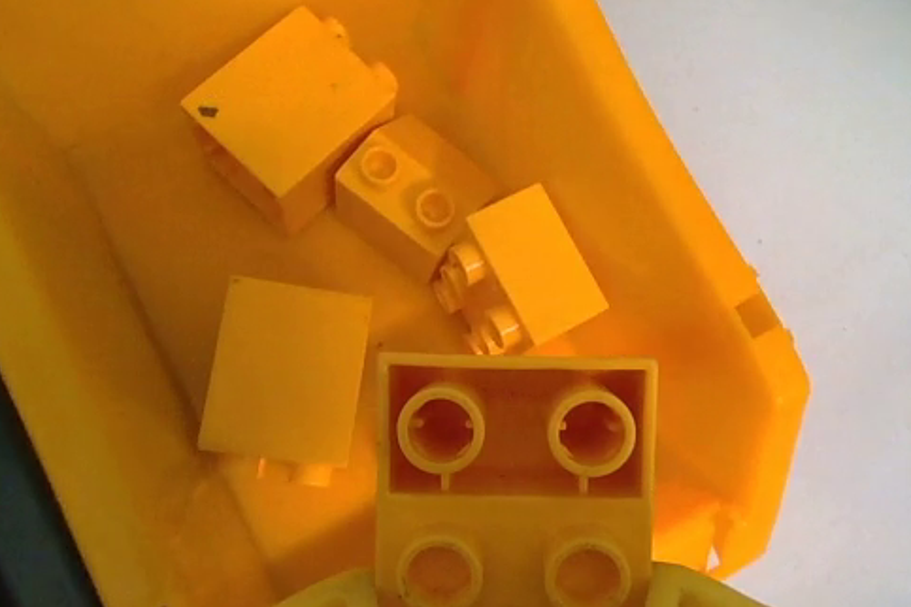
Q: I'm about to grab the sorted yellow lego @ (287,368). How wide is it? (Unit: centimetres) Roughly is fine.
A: Around 3cm, I'd say.
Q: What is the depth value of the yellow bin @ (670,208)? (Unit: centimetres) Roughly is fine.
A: 14cm, roughly.
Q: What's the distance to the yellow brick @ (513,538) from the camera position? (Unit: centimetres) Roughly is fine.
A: Close to 8cm.
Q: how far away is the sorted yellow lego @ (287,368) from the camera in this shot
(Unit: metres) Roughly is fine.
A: The sorted yellow lego @ (287,368) sits about 0.16m away.
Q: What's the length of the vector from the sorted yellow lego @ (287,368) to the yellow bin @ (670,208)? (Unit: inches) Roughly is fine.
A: Around 3in.
